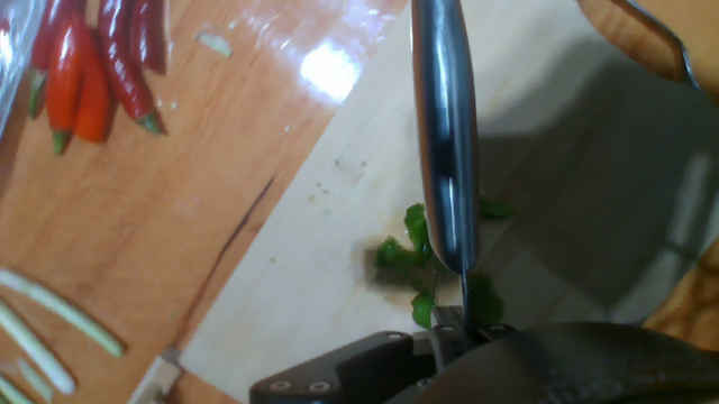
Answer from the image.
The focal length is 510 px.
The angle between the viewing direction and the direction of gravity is 12°.
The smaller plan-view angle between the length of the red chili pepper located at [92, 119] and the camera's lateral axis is 79°.
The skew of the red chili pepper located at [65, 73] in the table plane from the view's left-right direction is 76°.
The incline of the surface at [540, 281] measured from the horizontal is 1°.
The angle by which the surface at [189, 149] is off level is 0°.
